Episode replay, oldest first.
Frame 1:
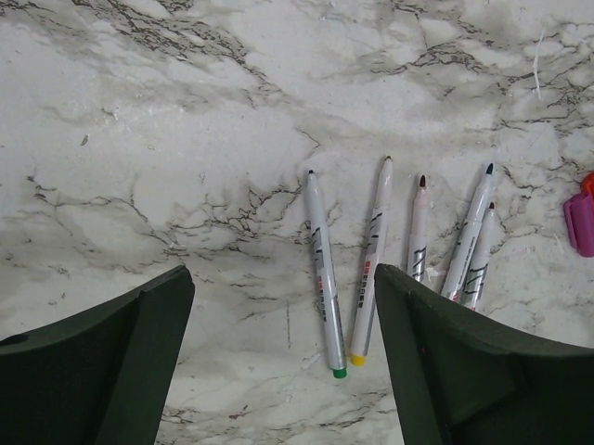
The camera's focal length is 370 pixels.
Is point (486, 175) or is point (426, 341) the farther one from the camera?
point (486, 175)
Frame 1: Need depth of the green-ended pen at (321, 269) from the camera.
about 0.214 m
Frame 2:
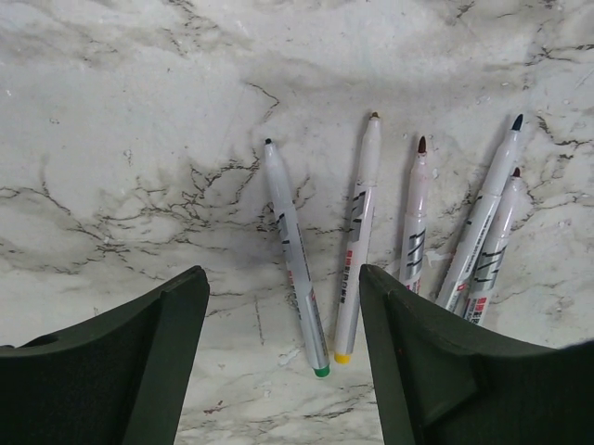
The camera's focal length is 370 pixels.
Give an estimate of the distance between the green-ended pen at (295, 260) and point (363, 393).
about 0.105 m
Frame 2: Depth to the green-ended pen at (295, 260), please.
about 0.171 m
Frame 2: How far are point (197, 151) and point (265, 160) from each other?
about 0.030 m
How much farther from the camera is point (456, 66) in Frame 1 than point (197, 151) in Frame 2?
0.052 m
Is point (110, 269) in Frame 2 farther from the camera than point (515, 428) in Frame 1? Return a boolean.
true
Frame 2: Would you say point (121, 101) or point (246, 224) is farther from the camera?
point (246, 224)
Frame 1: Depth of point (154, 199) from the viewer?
about 0.204 m
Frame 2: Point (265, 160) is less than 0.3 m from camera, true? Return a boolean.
true
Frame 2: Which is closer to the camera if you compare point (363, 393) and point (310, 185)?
point (310, 185)
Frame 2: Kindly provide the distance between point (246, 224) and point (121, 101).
about 0.074 m
